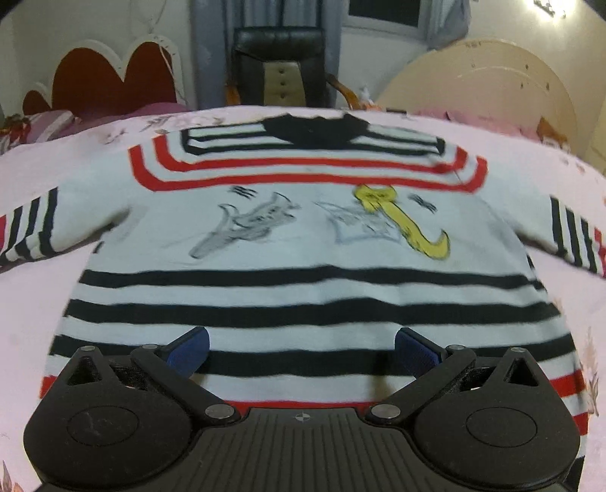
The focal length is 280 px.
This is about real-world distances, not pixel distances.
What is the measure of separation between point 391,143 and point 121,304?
366 mm

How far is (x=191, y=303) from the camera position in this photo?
180mm

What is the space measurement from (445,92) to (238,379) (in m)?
1.837

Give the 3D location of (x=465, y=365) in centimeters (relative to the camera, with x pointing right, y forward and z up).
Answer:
(5.3, 7.8, -3.4)

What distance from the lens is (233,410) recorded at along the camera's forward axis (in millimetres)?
61

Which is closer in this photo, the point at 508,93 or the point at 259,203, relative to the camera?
the point at 259,203

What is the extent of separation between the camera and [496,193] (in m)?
0.287

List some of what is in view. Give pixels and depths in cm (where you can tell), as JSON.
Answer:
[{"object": "purple striped pillow", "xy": [45, 125]}, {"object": "bed", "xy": [34, 303]}, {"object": "small striped sweater", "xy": [303, 242], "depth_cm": 22.1}]

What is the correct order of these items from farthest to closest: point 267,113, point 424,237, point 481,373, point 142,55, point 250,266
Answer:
point 142,55 > point 267,113 > point 424,237 > point 250,266 > point 481,373

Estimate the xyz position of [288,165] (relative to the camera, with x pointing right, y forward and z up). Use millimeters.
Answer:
(-17, 301, 106)

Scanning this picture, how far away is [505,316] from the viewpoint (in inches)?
6.89

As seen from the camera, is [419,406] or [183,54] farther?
[183,54]

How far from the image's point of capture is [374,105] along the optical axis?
140.6 centimetres

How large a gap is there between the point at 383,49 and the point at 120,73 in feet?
5.006

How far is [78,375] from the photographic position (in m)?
0.066

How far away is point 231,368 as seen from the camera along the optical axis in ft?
0.495

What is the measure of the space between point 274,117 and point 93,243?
0.312 metres

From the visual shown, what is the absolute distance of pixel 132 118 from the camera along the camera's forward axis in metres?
0.425
